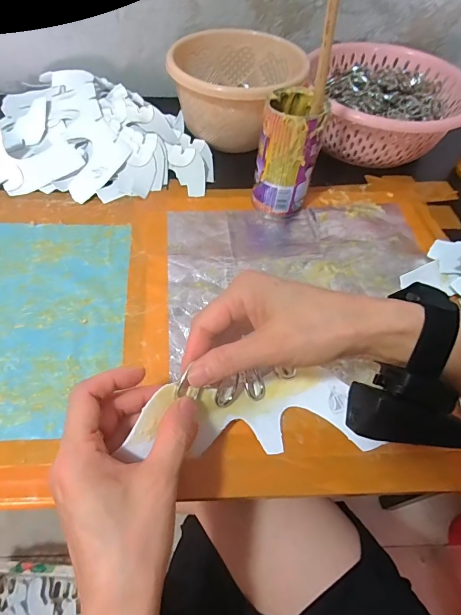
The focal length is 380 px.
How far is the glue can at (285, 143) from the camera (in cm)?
41.8
